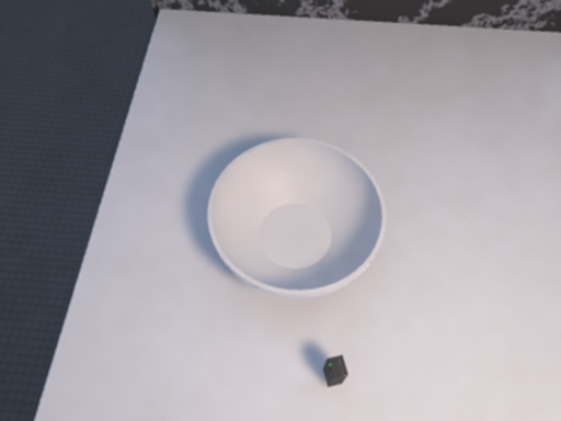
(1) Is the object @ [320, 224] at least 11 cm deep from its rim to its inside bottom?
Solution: No
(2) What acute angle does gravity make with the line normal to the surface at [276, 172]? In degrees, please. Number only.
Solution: 46
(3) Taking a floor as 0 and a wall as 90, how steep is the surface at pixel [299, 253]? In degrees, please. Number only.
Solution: 0
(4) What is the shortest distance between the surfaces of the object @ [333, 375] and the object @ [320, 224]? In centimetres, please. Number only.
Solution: 6
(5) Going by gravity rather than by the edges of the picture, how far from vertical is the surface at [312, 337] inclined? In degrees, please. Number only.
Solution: 90
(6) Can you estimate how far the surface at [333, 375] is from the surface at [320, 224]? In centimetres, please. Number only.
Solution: 18
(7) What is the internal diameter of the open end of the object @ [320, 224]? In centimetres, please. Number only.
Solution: 18
